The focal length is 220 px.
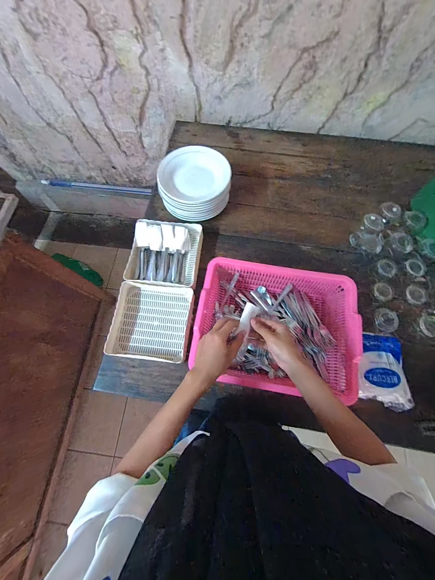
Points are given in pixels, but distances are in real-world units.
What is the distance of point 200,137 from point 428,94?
81.1cm

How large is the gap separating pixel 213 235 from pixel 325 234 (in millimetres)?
379

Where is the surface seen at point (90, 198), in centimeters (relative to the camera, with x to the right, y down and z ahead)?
(-87.8, -63.7, 154.7)

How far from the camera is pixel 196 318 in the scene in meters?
0.547

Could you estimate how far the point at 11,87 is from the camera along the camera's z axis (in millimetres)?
965

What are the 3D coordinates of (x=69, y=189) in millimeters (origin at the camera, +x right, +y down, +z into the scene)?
(-999, -675, 1504)

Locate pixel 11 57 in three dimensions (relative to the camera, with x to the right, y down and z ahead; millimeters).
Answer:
(-787, -890, 854)

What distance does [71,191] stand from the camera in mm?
1518

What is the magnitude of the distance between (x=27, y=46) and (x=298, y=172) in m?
1.099

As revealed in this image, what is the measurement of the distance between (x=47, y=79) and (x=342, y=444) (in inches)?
60.34

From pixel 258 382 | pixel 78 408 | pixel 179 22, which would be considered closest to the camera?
pixel 258 382

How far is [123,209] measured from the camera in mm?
1554

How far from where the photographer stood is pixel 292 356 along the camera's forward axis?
40.7 centimetres

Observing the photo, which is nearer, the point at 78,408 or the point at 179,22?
the point at 179,22

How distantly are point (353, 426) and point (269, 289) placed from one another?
0.388 metres

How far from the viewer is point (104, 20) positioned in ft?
2.373

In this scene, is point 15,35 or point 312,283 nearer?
point 312,283

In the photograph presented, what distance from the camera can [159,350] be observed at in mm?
646

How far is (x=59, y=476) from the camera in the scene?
40.21 inches

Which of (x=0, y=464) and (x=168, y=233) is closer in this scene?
(x=168, y=233)

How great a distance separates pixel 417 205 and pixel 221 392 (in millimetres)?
874

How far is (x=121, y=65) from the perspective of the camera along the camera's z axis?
831 mm

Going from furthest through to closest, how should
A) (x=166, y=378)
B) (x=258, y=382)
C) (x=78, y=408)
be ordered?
(x=78, y=408)
(x=166, y=378)
(x=258, y=382)
